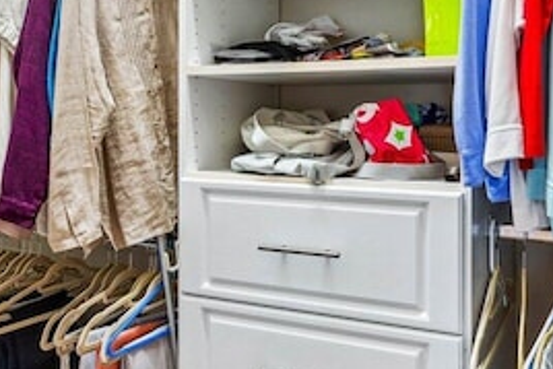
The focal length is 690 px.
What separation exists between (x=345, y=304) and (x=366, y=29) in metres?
0.78

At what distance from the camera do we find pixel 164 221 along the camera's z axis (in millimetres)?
1686

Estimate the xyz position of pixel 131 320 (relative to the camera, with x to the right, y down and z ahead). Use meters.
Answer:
(-0.35, 0.33, 1.77)

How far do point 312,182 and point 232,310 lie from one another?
344mm

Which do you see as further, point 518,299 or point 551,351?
point 518,299

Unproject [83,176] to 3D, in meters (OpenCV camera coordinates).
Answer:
(-0.42, -0.02, 1.57)

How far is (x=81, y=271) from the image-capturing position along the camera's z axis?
2.14 metres

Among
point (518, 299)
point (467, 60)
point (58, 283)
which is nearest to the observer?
point (467, 60)

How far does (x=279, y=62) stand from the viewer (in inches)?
58.9

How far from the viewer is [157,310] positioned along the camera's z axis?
1.85 metres

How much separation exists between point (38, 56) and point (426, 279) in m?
1.00

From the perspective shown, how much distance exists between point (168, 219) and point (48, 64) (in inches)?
17.8

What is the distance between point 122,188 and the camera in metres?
1.64

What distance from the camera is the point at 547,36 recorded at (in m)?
1.09

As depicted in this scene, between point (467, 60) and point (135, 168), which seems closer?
point (467, 60)

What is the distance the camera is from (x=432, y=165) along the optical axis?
1.39 meters

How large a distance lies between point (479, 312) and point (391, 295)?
17cm

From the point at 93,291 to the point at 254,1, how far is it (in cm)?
89

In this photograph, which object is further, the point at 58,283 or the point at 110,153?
the point at 58,283

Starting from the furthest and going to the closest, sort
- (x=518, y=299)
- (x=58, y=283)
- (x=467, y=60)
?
(x=58, y=283) > (x=518, y=299) > (x=467, y=60)

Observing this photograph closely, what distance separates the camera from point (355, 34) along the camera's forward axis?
1.80 m

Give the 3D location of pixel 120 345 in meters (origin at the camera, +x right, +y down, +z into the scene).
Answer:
(-0.37, 0.38, 1.72)

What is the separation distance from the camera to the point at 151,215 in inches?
65.3
